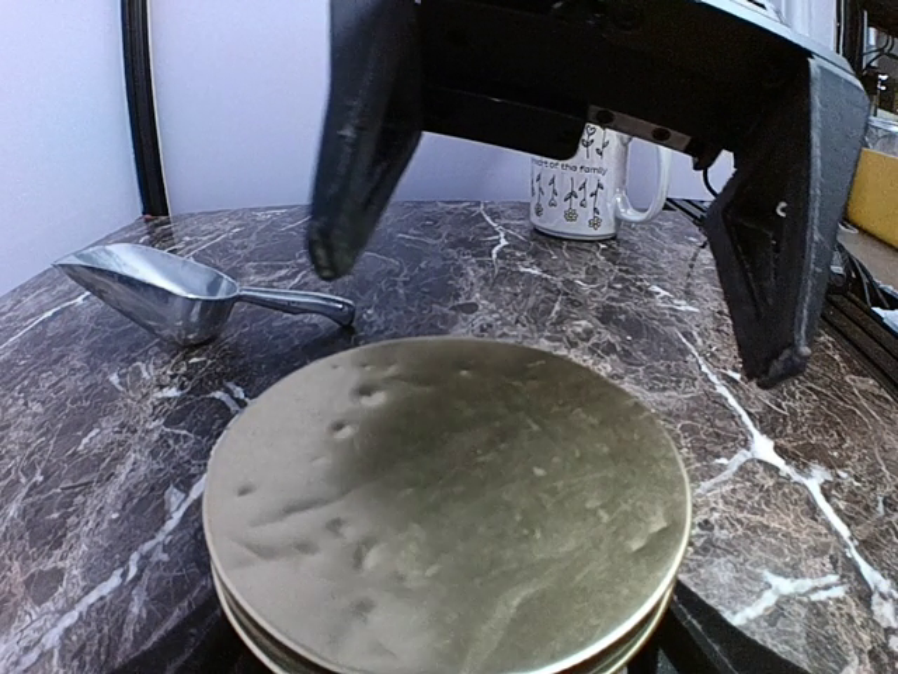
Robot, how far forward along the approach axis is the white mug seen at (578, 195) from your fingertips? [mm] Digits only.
326
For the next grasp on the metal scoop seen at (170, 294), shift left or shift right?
left
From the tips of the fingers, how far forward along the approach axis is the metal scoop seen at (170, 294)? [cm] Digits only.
14.0
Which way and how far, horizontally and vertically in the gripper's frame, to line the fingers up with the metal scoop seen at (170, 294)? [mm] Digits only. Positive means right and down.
[-135, -21]
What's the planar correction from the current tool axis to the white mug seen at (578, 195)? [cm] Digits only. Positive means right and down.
[11.2, -4.3]
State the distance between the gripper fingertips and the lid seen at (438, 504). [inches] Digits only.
1.5
